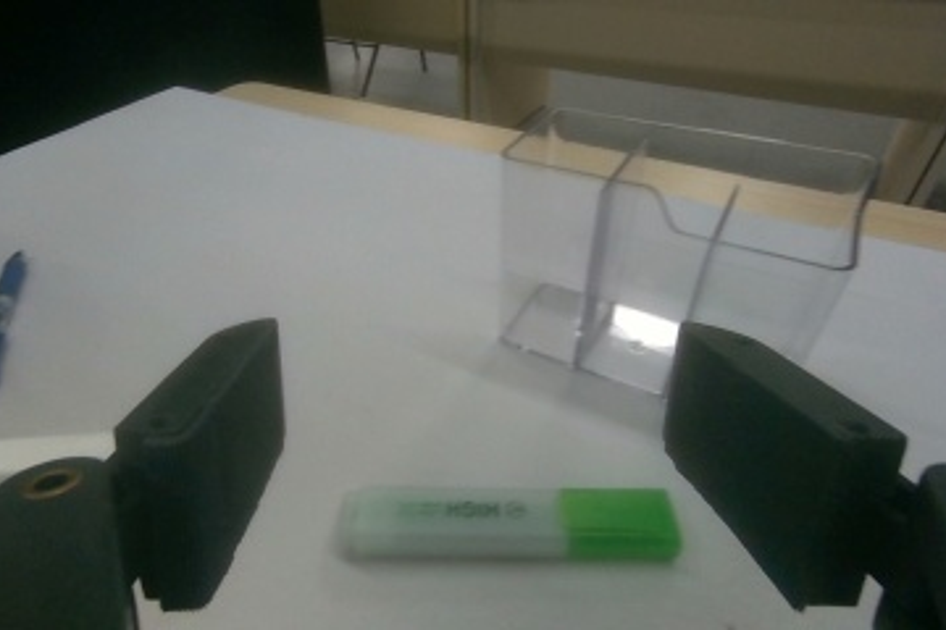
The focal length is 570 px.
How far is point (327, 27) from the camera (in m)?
1.990
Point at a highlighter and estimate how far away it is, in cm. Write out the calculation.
Location: (511, 521)
Opposite edges: (509, 558), (510, 490)
Span in the image = √((510 - 509)² + (558 - 490)²) = 68 px
Physical span ≈ 2.3 cm
Depth = focal length · physical span / span in the image = 570 · 2.3 / 68 = 19.3 cm
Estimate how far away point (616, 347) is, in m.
0.253
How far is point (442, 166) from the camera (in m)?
0.451
